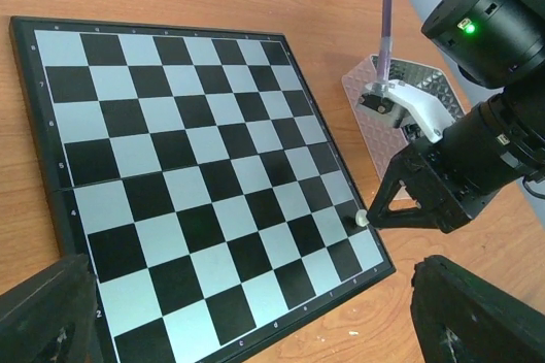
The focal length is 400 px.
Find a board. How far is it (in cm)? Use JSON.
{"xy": [196, 174], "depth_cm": 31.7}
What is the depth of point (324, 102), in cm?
47.8
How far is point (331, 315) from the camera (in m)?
0.342
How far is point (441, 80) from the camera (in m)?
0.579
